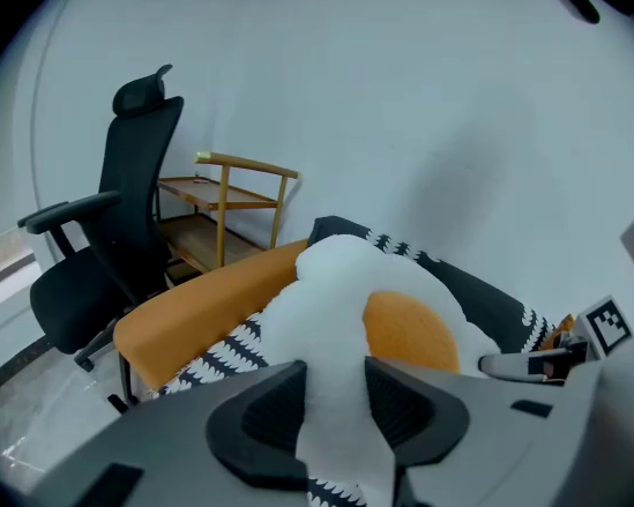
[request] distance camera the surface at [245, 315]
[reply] 436 millimeters
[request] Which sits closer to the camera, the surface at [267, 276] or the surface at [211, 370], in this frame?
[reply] The surface at [211, 370]
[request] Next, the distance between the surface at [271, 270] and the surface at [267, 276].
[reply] 25 millimeters
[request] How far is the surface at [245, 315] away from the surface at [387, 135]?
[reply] 669 millimeters
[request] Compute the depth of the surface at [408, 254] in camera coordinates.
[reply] 501 millimeters
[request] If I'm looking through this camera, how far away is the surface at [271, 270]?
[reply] 496 millimeters
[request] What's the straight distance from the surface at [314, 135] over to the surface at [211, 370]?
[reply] 772 millimeters
